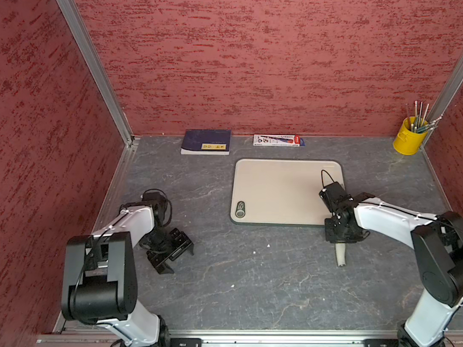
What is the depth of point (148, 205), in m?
0.68
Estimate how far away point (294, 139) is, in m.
1.21
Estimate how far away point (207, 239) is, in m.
0.96
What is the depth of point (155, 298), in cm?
84.1
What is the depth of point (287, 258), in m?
0.92
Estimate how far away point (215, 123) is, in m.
1.22
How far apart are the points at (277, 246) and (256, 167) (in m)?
0.32
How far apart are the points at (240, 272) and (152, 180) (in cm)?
46.6
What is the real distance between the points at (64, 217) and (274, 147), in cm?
72.7
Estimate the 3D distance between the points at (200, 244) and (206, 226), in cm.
6.1
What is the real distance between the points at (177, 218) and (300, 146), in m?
0.53
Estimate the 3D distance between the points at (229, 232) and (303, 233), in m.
0.23
